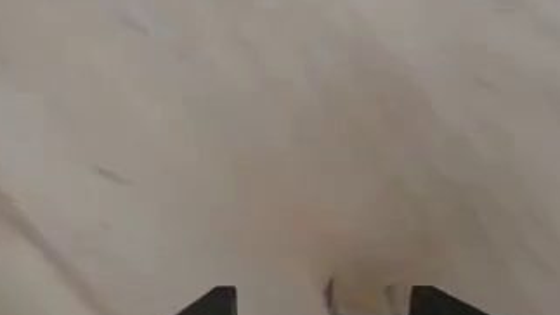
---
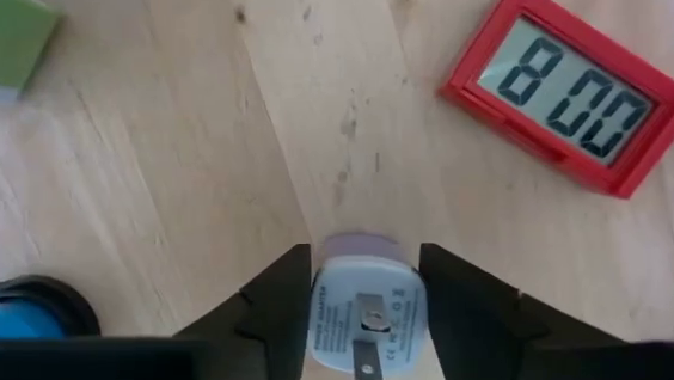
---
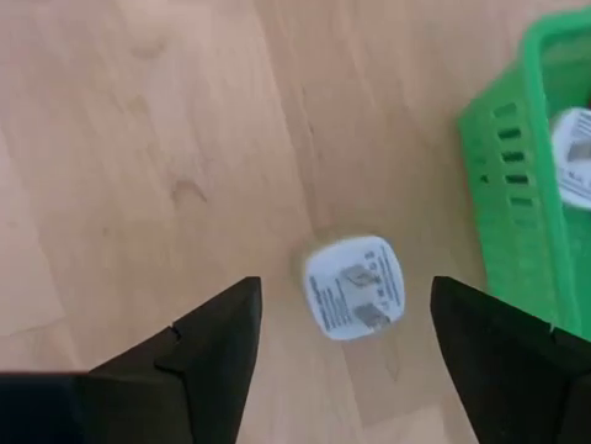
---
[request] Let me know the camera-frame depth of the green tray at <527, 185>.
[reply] 113mm
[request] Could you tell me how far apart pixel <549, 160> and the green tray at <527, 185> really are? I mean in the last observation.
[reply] 10mm
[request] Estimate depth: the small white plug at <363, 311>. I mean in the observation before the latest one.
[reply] 92mm
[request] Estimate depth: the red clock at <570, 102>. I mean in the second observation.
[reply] 111mm
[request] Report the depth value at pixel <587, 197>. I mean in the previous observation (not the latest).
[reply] 126mm
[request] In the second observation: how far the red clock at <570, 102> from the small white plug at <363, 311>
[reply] 82mm
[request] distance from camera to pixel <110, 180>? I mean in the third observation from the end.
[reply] 137mm
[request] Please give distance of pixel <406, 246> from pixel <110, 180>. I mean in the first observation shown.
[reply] 73mm
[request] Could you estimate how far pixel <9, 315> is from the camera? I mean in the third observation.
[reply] 138mm
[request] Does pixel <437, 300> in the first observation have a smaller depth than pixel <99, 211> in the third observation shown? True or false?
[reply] true
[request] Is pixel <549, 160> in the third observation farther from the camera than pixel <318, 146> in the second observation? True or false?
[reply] false
